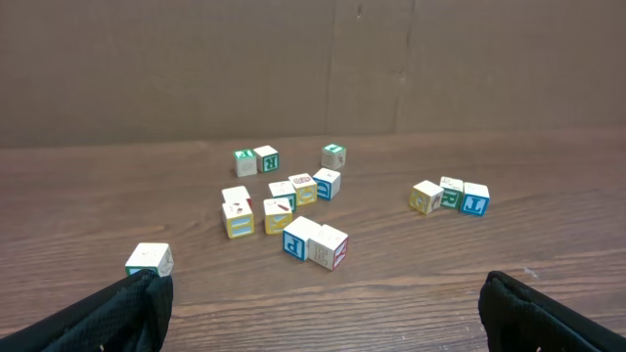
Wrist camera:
Trading the positions of the lettered cube at (474, 203) and the X-marked cube at (303, 229), which of them, the lettered cube at (474, 203) or the X-marked cube at (303, 229), moves to the left?
the lettered cube
If the lettered cube at (474, 203) is handed over to where the X-marked cube at (303, 229) sits, which way does it travel in the image, right or left?
left
